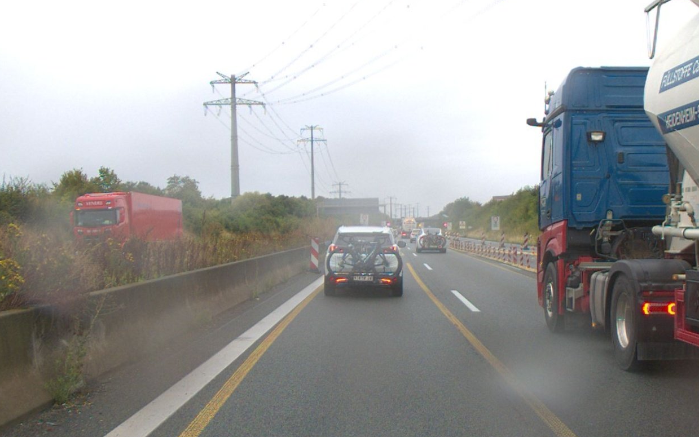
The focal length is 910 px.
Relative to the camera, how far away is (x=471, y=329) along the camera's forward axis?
14089 mm

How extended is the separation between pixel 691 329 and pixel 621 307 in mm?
1544

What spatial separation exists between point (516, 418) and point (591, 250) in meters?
5.89

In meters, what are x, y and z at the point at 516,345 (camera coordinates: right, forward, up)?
(2.22, 12.03, -1.61)

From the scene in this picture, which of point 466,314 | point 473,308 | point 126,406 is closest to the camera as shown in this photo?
point 126,406

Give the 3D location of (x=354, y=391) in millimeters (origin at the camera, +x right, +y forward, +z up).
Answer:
(44, 8688, -1576)

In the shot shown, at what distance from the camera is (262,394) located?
335 inches

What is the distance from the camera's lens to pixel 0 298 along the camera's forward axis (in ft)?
25.6

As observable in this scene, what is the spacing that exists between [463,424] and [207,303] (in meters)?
8.61

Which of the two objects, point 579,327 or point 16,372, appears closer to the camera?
point 16,372

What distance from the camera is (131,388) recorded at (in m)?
8.82

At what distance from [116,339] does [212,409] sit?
2.75 metres

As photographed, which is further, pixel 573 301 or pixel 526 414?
pixel 573 301

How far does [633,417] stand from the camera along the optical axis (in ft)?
24.5

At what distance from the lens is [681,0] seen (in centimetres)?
855

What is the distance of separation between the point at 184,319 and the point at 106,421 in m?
5.91

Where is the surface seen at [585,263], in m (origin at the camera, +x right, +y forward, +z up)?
(3.31, 12.68, -0.60)

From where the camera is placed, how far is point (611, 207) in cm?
1252

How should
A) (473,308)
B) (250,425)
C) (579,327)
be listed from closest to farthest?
1. (250,425)
2. (579,327)
3. (473,308)

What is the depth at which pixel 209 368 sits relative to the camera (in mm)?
9962

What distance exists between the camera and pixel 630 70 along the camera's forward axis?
1272cm

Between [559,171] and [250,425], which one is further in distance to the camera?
[559,171]

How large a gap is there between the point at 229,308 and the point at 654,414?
1025 cm
